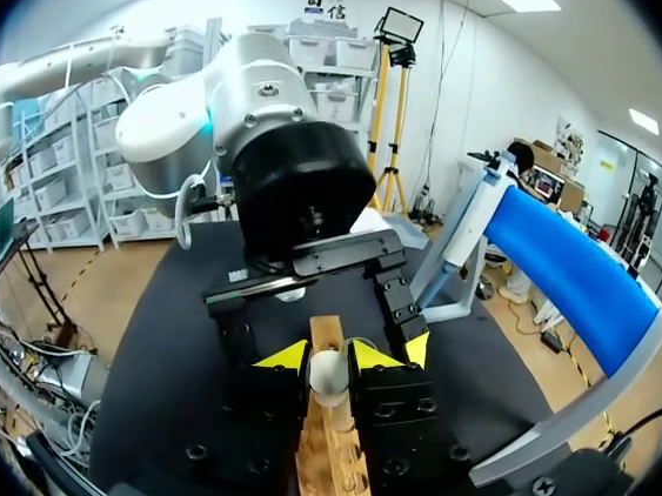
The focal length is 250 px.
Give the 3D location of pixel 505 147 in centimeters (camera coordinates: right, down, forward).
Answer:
(219.7, -128.7, 238.4)

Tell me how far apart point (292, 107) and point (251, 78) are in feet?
0.177

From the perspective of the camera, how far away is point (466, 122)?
7.180 ft

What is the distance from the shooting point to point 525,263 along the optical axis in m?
0.189

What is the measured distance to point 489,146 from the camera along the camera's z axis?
2.362 m

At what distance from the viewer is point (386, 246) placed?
0.160m

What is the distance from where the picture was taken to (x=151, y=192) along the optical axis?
0.220 metres

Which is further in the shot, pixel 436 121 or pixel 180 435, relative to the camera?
pixel 436 121

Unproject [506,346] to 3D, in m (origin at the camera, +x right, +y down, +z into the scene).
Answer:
(0.317, 0.175, 0.340)

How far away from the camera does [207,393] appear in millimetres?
260

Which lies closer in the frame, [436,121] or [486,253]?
[486,253]

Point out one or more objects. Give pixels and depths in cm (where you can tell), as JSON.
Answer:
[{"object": "rack", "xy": [332, 455], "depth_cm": 15.3}, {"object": "stopper", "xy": [328, 373]}]

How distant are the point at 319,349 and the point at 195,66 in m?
2.110

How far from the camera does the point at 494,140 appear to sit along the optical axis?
2.322 meters

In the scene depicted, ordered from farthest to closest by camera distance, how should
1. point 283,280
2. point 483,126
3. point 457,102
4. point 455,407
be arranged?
1. point 483,126
2. point 457,102
3. point 455,407
4. point 283,280

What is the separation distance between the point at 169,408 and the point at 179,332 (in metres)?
0.139

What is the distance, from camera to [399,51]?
1423 millimetres

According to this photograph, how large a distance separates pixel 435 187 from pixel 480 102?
1.191 meters
